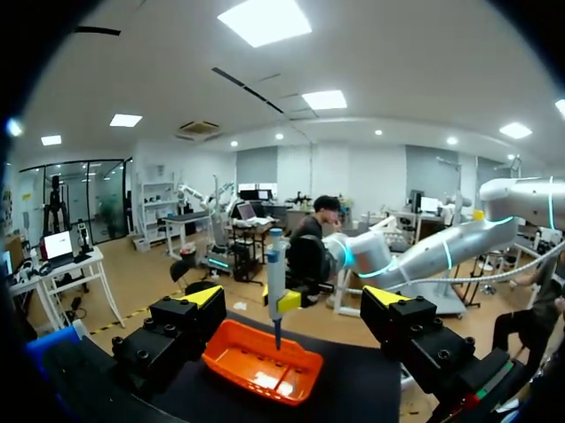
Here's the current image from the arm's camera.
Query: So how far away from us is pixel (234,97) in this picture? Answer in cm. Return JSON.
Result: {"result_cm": 239.6}
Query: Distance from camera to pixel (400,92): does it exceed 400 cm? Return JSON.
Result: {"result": false}
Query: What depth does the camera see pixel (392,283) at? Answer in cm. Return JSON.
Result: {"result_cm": 37.3}
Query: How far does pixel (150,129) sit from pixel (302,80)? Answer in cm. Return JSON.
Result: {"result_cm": 318.2}
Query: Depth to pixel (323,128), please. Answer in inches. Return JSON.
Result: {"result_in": 144.6}
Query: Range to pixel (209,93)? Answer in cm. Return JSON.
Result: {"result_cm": 216.4}
